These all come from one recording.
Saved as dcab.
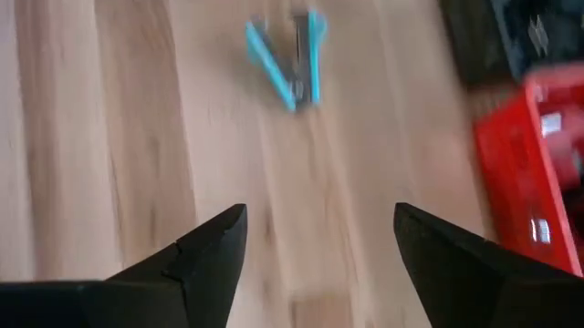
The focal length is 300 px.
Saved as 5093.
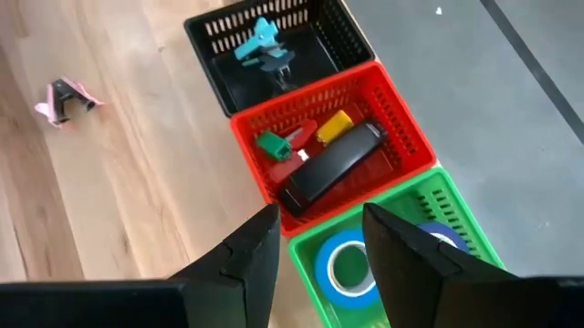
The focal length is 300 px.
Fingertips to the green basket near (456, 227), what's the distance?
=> 20.8 cm.
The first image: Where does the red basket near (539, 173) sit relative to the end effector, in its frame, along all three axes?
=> Right 10.8 cm / up 0.1 cm / forward 3.8 cm.
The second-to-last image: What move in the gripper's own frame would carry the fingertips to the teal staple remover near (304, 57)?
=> Left 0.6 cm / up 5.3 cm / forward 9.4 cm.
